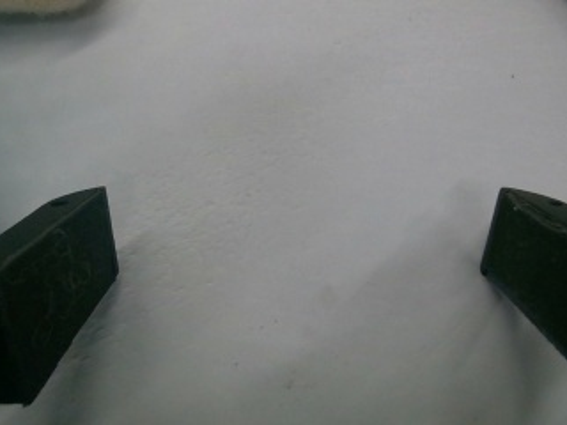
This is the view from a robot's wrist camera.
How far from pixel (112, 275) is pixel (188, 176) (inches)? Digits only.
1.4
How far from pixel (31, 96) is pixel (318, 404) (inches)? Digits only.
5.0
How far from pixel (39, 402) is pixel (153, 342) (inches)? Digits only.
1.1
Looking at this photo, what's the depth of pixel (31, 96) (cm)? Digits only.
12.4
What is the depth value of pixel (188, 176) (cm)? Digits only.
11.1
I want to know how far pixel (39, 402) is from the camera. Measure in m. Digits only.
0.087
